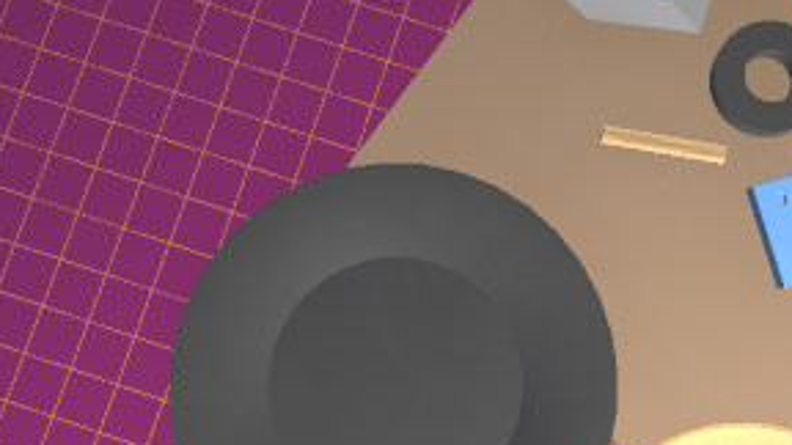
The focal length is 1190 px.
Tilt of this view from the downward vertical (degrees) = 9
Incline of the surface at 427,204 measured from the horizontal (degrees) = 11
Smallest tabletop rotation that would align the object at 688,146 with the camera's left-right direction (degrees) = 11
